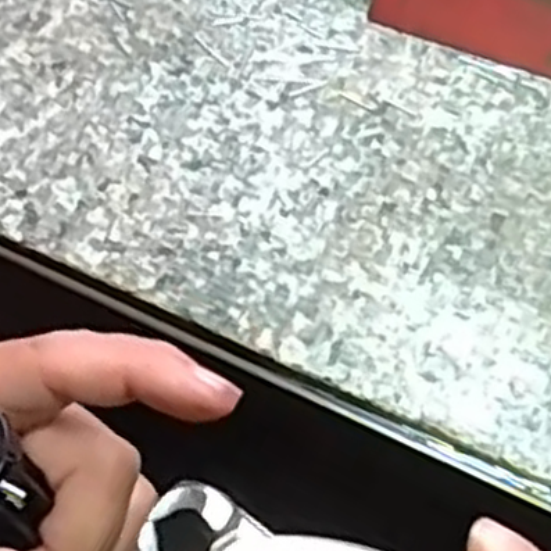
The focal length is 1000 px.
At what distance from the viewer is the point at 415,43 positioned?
1.209 ft

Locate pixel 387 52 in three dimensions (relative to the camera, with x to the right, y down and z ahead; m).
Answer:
(0.042, -0.083, 0.366)

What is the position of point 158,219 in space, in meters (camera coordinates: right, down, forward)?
(-0.039, -0.019, 0.338)

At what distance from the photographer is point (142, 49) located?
36.4cm

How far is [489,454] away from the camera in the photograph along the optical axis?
0.31 metres

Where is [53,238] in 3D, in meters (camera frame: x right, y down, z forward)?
(-0.074, -0.013, 0.334)

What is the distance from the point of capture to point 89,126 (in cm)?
35.1

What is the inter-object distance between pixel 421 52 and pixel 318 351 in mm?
123

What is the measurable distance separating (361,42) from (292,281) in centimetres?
10.0

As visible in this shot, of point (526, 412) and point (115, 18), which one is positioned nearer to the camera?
point (526, 412)

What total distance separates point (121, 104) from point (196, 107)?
1.06 inches

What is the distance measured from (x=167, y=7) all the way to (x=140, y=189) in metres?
0.08

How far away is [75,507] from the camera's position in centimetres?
23.9

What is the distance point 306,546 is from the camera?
8.38 inches

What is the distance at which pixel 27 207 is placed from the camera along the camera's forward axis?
1.110 feet

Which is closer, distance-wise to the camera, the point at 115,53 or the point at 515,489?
the point at 515,489

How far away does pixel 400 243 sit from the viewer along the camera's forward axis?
337mm

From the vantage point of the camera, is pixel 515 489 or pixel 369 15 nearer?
pixel 515 489

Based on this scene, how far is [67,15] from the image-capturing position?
0.37m

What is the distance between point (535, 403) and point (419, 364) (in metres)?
0.04

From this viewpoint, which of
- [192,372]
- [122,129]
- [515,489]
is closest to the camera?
[192,372]

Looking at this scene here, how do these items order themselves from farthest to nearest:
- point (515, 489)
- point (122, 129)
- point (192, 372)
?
point (122, 129)
point (515, 489)
point (192, 372)

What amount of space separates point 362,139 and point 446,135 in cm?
3.0
